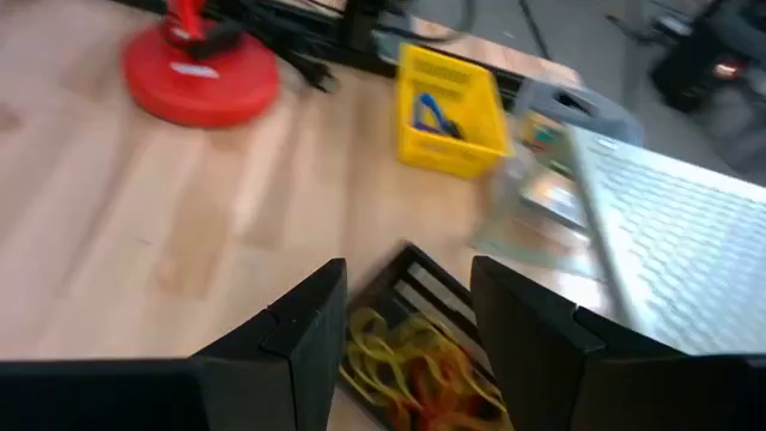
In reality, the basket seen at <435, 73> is 12 cm wide.
